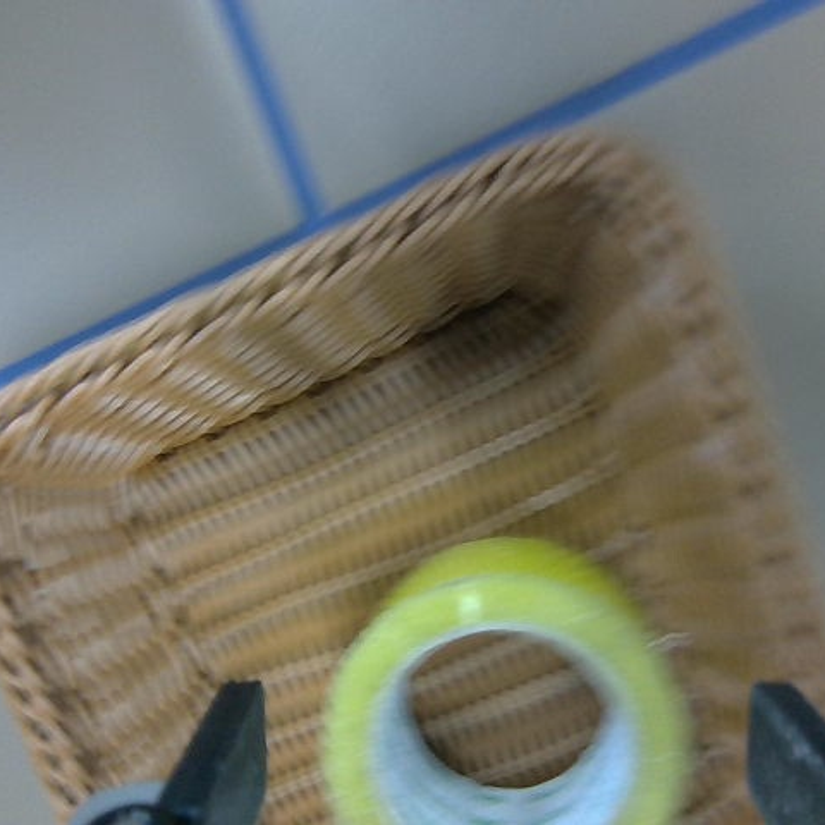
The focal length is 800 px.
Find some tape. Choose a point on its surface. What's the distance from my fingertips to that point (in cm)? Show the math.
Where the fingertips would meet: at (501, 701), depth ≈ 16.0 cm
Tape: at (516, 585), depth ≈ 24.4 cm
Forward = object depth − fingertip depth = 24.4 − 16.0 = 8.4 cm
Right of the fingertips ≈ 1.1 cm
Down from the fingertips ≈ -0.6 cm
Total distance = √(forward² + right² + down²) = √(8.4² + 1.1² + (-0.6)²) = 8.5 cm
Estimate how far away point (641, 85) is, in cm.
28.3
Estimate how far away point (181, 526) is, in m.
0.305
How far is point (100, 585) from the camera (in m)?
0.291
